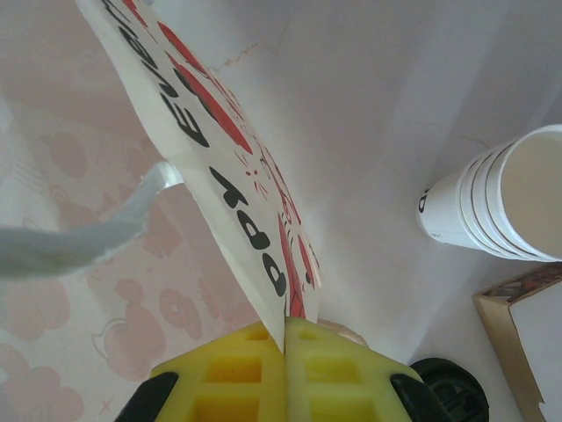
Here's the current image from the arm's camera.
The distance from the camera to pixel (36, 200) is 34.3 centimeters.
The nearer to the camera, of pixel (266, 18) and pixel (237, 371), is pixel (237, 371).
Along the camera's viewing axis, pixel (477, 360) is 35.9 centimeters out.
A string stretched from pixel (383, 191) to pixel (536, 136) would measure 16.4 centimeters.
The direct distance between pixel (36, 200) and pixel (266, 18) works out to 31.1 centimeters.
The depth of pixel (536, 136) is 21.9 centimeters.
The Euclidean distance from pixel (237, 371) to pixel (224, 69) measures 36.5 centimeters.
